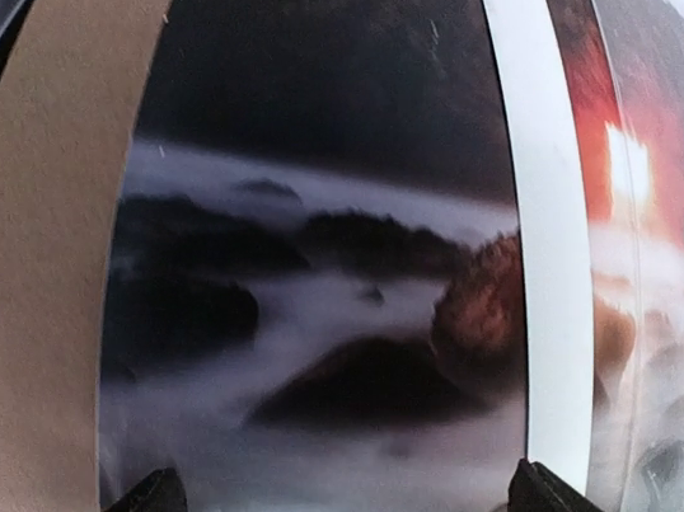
Query: Tell me the distance from the camera to pixel column 27, row 148. (Unit: meters)
Result: about 0.085 metres
Query: How far does pixel column 167, row 71 sit from pixel column 27, row 148, in meters?
Result: about 0.039 metres
Query: From the camera, how far is pixel column 56, row 311, in meters?
Result: about 0.086 metres
Query: What is the distance between pixel column 136, row 285 and pixel column 56, row 311, measured point to point, in meters?
Result: about 0.022 metres
Query: What depth does the camera see pixel column 13, row 356 at, in meters?
Result: about 0.084 metres
Query: Give me the depth of pixel column 167, row 71. (Unit: meters)
Result: about 0.092 metres
